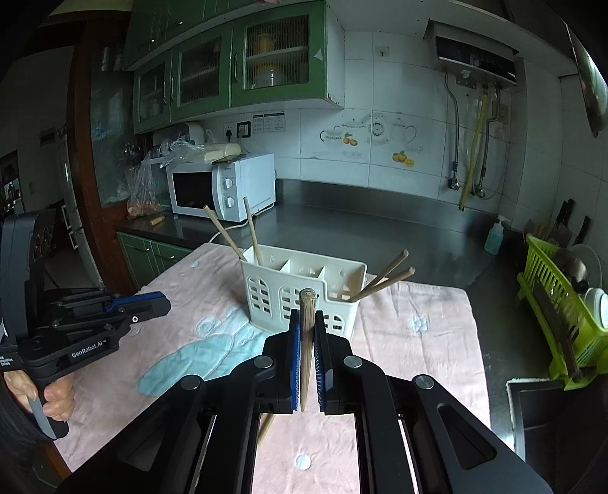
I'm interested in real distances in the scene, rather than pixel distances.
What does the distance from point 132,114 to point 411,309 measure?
1.704 metres

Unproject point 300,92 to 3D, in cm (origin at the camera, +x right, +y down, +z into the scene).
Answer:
(-0.8, -54.1, 62.4)

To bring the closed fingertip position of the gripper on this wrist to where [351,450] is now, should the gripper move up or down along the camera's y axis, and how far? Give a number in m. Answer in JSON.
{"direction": "down", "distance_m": 0.215}

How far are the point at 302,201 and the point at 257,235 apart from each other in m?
0.409

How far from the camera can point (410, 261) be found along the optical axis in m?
0.674

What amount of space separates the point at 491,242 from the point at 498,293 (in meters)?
0.326

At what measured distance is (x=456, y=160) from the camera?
30.94 inches

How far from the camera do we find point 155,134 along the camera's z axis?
41.83 inches

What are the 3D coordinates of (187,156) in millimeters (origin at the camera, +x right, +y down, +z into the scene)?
(-510, -453, 875)

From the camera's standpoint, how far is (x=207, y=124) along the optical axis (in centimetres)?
109.0

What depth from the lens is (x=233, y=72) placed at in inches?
25.29

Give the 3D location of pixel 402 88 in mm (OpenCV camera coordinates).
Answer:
(424, -725, 735)

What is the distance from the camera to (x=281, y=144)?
1050 mm

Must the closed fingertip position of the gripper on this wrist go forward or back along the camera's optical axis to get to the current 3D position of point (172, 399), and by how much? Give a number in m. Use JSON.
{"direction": "back", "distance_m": 0.078}

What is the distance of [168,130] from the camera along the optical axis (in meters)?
1.019

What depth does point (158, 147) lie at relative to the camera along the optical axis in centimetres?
106.7

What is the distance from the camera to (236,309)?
470mm

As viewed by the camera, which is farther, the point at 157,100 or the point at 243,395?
the point at 157,100

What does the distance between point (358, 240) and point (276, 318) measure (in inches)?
19.51

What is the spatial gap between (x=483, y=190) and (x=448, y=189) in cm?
17.0

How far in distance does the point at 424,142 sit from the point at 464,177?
0.237 meters

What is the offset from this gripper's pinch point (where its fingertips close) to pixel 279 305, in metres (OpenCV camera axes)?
(-0.040, 0.039, 0.247)

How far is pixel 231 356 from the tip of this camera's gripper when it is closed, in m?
0.298

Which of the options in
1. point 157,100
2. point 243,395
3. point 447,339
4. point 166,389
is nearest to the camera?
point 243,395

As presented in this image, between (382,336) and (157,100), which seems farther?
(157,100)

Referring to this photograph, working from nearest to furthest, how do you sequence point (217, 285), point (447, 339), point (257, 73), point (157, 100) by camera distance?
point (447, 339)
point (217, 285)
point (257, 73)
point (157, 100)

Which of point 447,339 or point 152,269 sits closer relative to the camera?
point 447,339
